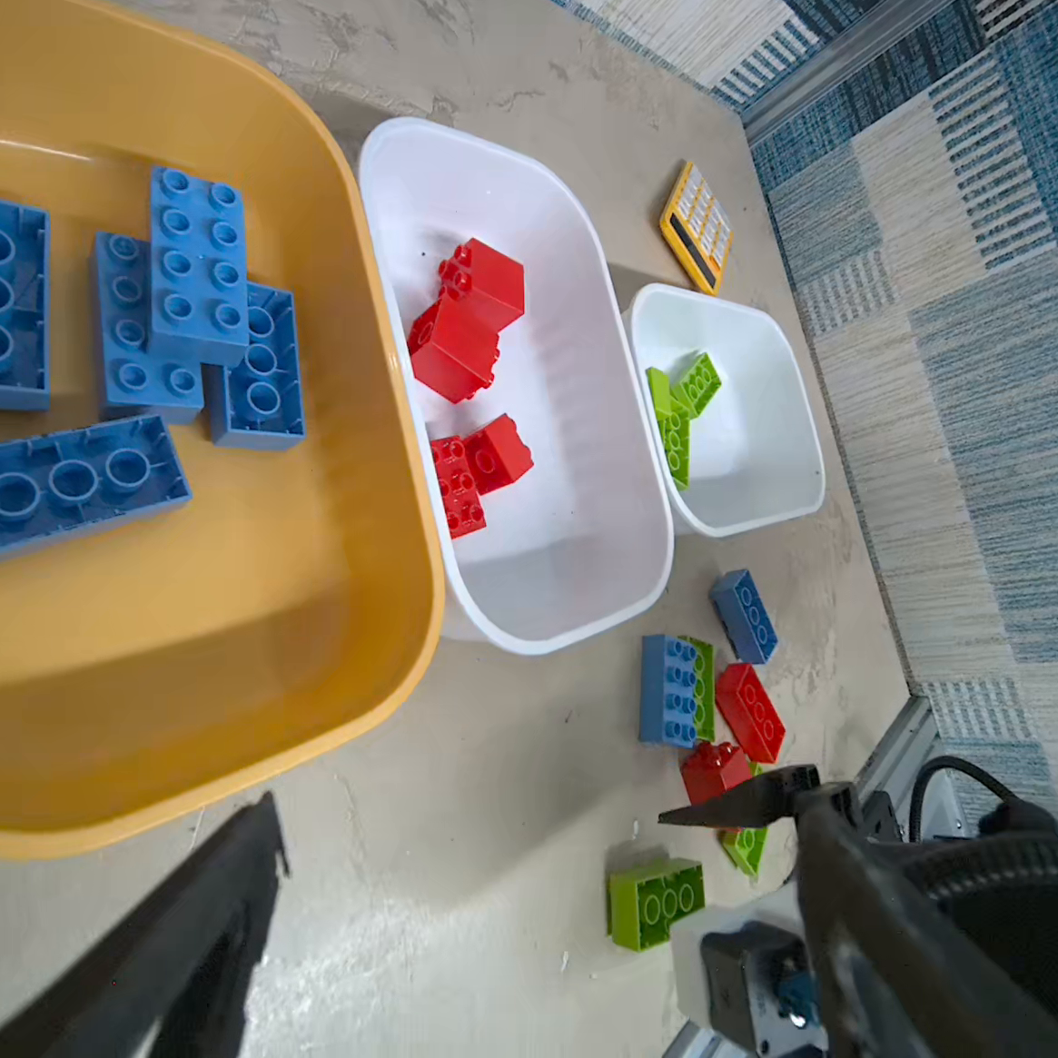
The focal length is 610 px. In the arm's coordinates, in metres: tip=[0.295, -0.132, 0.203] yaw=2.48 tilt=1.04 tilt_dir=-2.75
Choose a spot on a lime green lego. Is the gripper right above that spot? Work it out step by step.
Lime green lego: pixel (656, 893)
Where the gripper would land: (205, 798)
Error right in the image ≈ 0.243 m
Error up in the image ≈ -0.054 m
Image right, in the arm's axes = (cos(yaw), sin(yaw)) = (cos(2.48), sin(2.48)) = (-0.789, 0.614)
Image up, in the arm's axes = (-sin(yaw), cos(yaw)) = (-0.614, -0.789)
Move = error right × image right + error up × image up = 0.243 × (-0.789, 0.614) + (-0.054) × (-0.614, -0.789) = (-0.159, 0.192) m
Target = tip + move = (0.295, -0.132) + (-0.159, 0.192) = (0.136, 0.060) m
Distance to move = √((-0.159)² + 0.192²) = 0.249 m
Lined up (within 0.02 m)? 0.249 ≥ 0.02, so no
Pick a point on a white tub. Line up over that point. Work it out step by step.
White tub: pixel (565, 568)
Where the gripper would land: (205, 798)
Error right in the image ≈ 0.183 m
Error up in the image ≈ 0.116 m
Image right, in the arm's axes = (cos(yaw), sin(yaw)) = (cos(2.48), sin(2.48)) = (-0.789, 0.614)
Image up, in the arm's axes = (-sin(yaw), cos(yaw)) = (-0.614, -0.789)
Move = error right × image right + error up × image up = 0.183 × (-0.789, 0.614) + 0.116 × (-0.614, -0.789) = (-0.216, 0.021) m
Target = tip + move = (0.295, -0.132) + (-0.216, 0.021) = (0.079, -0.111) m
Distance to move = √((-0.216)² + 0.021²) = 0.217 m
Lined up before the move (within 0.02 m)? 0.217 ≥ 0.02, so no
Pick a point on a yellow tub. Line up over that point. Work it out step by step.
Yellow tub: pixel (56, 697)
Where the gripper would land: (205, 798)
Error right in the image ≈ -0.052 m
Error up in the image ≈ 0.031 m
Image right, in the arm's axes = (cos(yaw), sin(yaw)) = (cos(2.48), sin(2.48)) = (-0.789, 0.614)
Image up, in the arm's axes = (-sin(yaw), cos(yaw)) = (-0.614, -0.789)
Move = error right × image right + error up × image up = -0.052 × (-0.789, 0.614) + 0.031 × (-0.614, -0.789) = (0.022, -0.056) m
Target = tip + move = (0.295, -0.132) + (0.022, -0.056) = (0.317, -0.188) m
Distance to move = √(0.022² + (-0.056)²) = 0.060 m
Lined up before the move (within 0.02 m)? 0.060 ≥ 0.02, so no
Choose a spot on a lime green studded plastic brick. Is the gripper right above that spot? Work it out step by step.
Lime green studded plastic brick: pixel (697, 382)
Where the gripper would land: (205, 798)
Error right in the image ≈ 0.313 m
Error up in the image ≈ 0.280 m
Image right, in the arm's axes = (cos(yaw), sin(yaw)) = (cos(2.48), sin(2.48)) = (-0.789, 0.614)
Image up, in the arm's axes = (-sin(yaw), cos(yaw)) = (-0.614, -0.789)
Move = error right × image right + error up × image up = 0.313 × (-0.789, 0.614) + 0.280 × (-0.614, -0.789) = (-0.419, -0.029) m
Target = tip + move = (0.295, -0.132) + (-0.419, -0.029) = (-0.124, -0.161) m
Distance to move = √((-0.419)² + (-0.029)²) = 0.420 m
Lined up (within 0.02 m)? 0.420 ≥ 0.02, so no
